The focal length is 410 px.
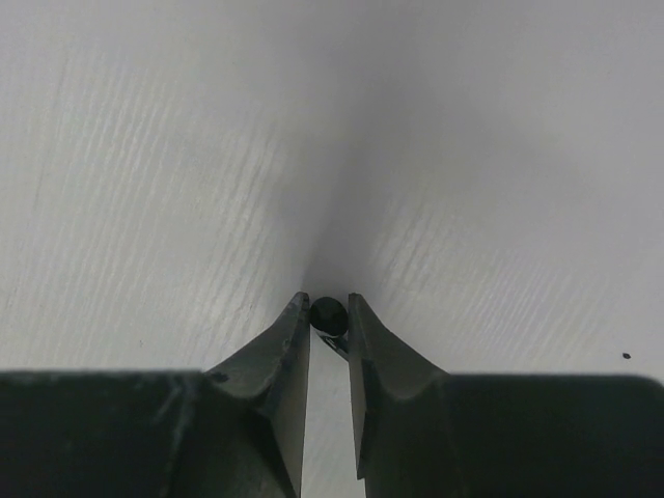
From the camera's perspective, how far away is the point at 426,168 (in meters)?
0.137

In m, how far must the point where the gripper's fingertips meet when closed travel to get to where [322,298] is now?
0.003

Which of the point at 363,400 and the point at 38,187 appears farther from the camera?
the point at 38,187

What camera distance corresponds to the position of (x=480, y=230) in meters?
0.144

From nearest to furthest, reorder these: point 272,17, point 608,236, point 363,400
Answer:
1. point 363,400
2. point 272,17
3. point 608,236

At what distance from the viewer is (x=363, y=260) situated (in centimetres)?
14.6

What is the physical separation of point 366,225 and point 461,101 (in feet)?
0.168

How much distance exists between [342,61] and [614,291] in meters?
0.130

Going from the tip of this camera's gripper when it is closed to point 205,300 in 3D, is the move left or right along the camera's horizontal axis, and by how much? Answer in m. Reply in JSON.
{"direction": "left", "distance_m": 0.046}

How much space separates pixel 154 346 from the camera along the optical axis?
156 mm

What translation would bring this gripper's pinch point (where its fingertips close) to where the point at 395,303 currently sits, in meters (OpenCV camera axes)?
(0.025, 0.002, 0.002)

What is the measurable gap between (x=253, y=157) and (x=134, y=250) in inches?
2.18

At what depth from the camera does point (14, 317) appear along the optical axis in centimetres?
15.2

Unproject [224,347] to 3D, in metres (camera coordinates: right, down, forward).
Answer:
(-0.042, 0.037, 0.156)

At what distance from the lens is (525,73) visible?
0.420 feet

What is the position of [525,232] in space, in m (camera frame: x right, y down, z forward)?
(0.069, -0.007, 0.144)

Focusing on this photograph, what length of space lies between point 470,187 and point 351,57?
0.058m

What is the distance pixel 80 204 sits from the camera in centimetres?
13.9

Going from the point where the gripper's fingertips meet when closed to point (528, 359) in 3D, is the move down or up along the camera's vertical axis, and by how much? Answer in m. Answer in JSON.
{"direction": "down", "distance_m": 0.025}

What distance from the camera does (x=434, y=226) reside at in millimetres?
143

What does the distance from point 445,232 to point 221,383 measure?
0.328 feet

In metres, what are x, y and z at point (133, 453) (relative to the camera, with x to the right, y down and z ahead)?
(-0.015, 0.015, 0.030)

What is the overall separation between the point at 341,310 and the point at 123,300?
82mm

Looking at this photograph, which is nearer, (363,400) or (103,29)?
(363,400)

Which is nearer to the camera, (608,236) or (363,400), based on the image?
(363,400)

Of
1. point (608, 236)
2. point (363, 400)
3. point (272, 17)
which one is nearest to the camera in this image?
point (363, 400)

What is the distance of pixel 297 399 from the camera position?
8.5 cm
